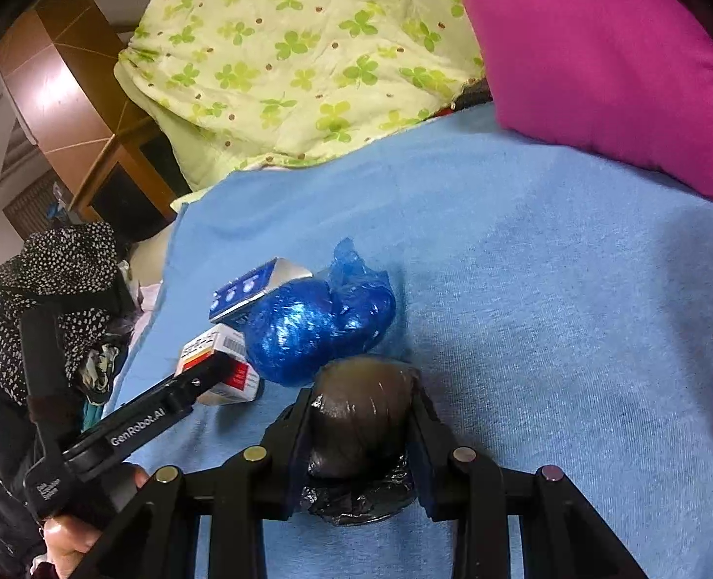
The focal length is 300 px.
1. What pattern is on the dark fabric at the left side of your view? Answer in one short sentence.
It has small white speckles on a black background.
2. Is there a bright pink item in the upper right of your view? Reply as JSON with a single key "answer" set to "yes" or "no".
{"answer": "yes"}
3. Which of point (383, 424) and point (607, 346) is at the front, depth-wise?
Point (383, 424) is nearer.
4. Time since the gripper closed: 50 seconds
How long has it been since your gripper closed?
50 seconds
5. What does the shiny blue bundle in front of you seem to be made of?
Thin plastic
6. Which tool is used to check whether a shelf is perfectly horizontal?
A spirit level
